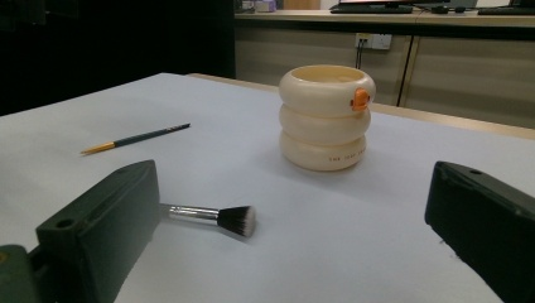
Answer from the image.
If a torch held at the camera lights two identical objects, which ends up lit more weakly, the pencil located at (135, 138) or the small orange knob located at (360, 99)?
the pencil

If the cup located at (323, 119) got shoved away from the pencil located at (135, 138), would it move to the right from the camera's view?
yes

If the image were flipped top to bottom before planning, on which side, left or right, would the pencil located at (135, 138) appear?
left

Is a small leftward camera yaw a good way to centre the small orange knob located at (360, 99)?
no

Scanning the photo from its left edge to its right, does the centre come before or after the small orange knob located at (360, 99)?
before

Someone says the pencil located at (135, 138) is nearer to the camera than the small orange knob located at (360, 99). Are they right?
no

